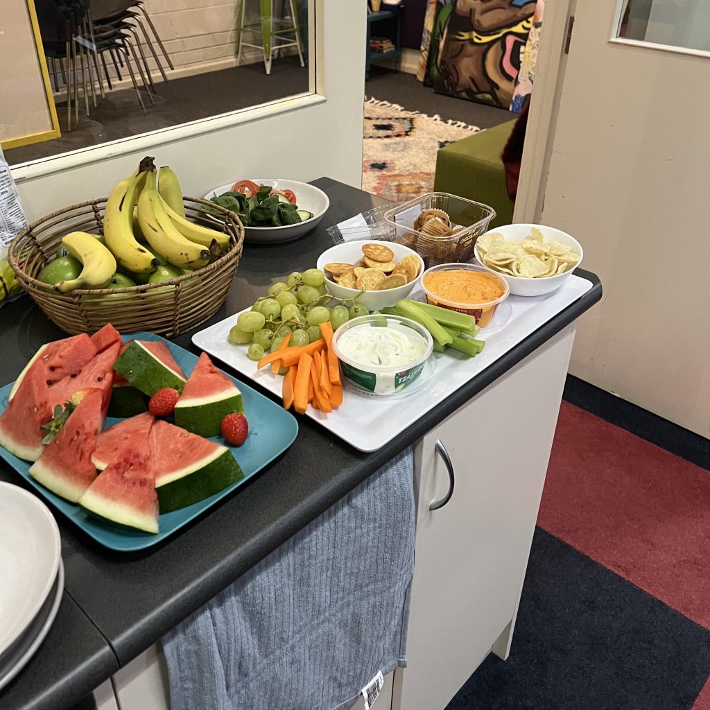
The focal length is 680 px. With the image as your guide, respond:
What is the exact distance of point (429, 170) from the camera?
153 inches

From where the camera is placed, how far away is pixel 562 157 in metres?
2.17

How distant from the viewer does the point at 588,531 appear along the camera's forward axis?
1878 millimetres

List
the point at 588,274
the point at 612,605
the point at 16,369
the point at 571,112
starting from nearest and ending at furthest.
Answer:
the point at 16,369
the point at 588,274
the point at 612,605
the point at 571,112

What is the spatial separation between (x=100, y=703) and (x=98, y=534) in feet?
0.52

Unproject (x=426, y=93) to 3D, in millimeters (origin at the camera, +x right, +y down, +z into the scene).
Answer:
(546, -1993, 5207)

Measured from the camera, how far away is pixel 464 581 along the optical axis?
1.24 m

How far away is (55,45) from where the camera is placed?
113cm

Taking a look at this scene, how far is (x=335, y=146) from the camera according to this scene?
158 centimetres

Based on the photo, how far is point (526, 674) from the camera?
5.07 ft

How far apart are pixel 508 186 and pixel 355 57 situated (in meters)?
1.24

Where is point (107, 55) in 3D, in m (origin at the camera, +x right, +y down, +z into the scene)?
(-0.44, -0.54, 1.22)

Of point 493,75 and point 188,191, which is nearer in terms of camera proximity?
point 188,191

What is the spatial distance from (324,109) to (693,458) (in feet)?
5.06

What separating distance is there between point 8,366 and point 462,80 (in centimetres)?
472

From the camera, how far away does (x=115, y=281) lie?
973mm

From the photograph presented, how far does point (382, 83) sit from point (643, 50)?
151 inches

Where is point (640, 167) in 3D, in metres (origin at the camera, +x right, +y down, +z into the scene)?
(0.83, -0.55, 1.99)

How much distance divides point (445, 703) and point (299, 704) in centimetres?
60

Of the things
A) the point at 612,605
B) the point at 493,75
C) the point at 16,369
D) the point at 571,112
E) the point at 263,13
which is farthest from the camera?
the point at 493,75

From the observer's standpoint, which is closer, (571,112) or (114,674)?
(114,674)

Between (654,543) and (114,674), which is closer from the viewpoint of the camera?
(114,674)

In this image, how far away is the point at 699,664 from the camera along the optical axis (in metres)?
1.55
